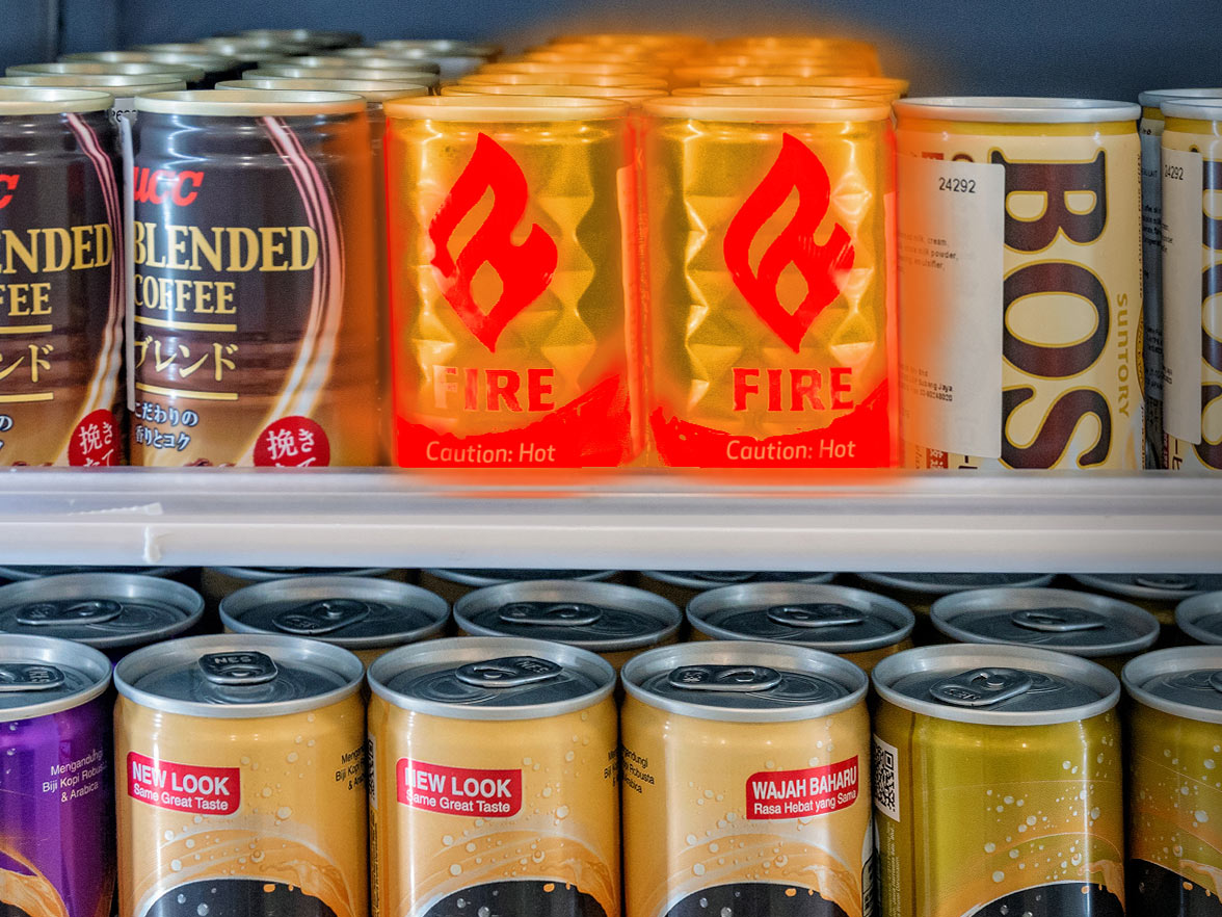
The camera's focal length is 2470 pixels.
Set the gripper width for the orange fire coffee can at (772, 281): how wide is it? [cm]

5.1 centimetres.

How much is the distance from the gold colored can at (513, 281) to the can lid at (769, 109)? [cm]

6.3 centimetres.

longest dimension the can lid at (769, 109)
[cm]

5.0 centimetres.

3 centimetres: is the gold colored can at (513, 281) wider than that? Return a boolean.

True

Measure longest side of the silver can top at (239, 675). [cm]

5.3 centimetres.

